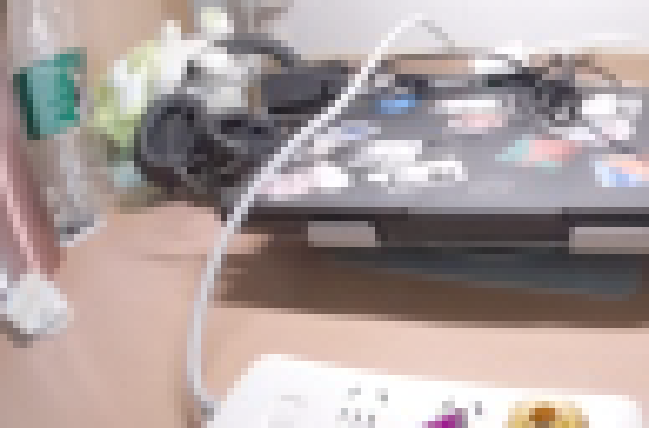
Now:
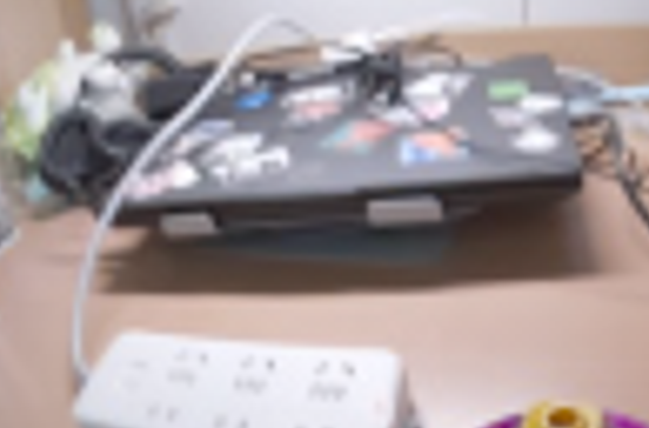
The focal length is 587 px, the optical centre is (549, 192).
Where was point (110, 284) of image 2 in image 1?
[227, 292]
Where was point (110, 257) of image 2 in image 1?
[231, 262]
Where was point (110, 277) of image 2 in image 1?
[228, 284]
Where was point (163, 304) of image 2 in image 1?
[299, 321]
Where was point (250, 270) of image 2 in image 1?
[407, 291]
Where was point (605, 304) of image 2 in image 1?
out of view
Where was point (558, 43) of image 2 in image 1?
out of view
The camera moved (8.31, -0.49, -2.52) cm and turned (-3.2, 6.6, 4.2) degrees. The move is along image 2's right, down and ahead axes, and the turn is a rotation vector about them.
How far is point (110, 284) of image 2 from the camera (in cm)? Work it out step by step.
Same point in image 1: (227, 292)
Lens distortion: too large to triangulate
Depth ≈ 34.4 cm
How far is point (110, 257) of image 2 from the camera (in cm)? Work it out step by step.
Same point in image 1: (231, 262)
Lens distortion: too large to triangulate
Depth ≈ 37.4 cm
